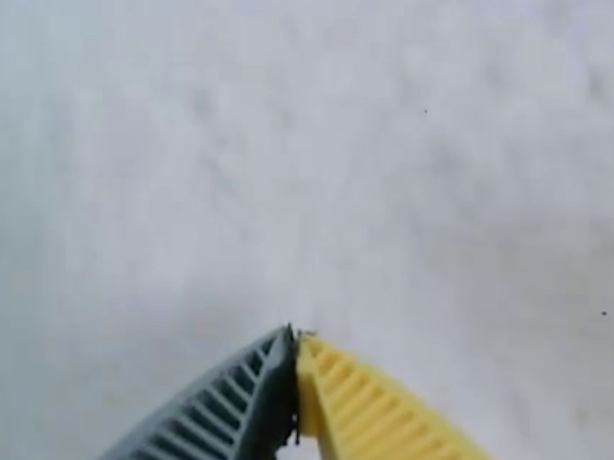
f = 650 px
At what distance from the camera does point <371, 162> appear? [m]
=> Point <371, 162> sits about 0.17 m away.
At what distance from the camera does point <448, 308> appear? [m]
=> Point <448, 308> sits about 0.15 m away.
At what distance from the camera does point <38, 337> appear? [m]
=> Point <38, 337> sits about 0.17 m away.
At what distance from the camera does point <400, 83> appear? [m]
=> Point <400, 83> sits about 0.17 m away.
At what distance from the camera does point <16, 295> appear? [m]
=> Point <16, 295> sits about 0.17 m away.
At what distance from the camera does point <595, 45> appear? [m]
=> Point <595, 45> sits about 0.17 m away.
